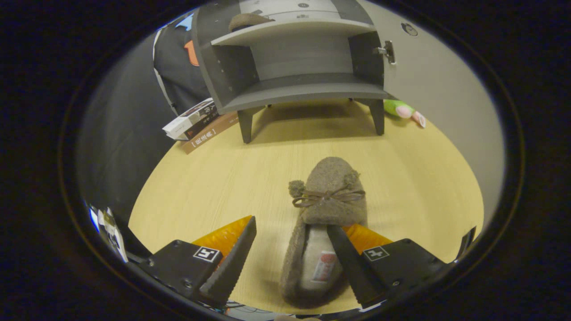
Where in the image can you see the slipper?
[330, 187]

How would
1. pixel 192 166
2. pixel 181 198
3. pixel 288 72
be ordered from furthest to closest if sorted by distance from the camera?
pixel 288 72 > pixel 192 166 > pixel 181 198

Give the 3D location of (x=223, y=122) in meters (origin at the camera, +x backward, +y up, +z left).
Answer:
(-0.422, 0.152, 0.218)

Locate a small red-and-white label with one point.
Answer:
(324, 266)

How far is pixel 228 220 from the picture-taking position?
0.187 meters

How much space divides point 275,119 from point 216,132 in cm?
20.2

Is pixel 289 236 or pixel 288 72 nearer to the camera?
pixel 289 236

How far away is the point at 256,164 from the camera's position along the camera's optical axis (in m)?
0.272

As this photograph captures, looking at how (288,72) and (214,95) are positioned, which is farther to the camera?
(288,72)

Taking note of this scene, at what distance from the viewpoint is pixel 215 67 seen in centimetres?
19.1

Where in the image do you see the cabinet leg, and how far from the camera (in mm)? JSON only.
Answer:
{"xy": [245, 126], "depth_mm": 307}

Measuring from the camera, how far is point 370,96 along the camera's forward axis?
0.204 meters

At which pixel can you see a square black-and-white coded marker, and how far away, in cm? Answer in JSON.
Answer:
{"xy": [205, 254], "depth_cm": 5.8}

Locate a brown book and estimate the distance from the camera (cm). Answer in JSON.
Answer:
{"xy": [209, 134], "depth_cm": 40.6}

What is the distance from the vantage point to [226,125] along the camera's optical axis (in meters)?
0.434

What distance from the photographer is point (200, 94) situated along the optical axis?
2.042 ft

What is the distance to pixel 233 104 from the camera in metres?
0.240

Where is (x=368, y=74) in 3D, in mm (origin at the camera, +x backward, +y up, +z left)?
(-268, 270, -211)

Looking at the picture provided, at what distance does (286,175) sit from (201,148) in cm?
30.5

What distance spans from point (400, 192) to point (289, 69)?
0.499m

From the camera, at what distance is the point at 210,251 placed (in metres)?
0.063

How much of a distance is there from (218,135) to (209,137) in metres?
0.031
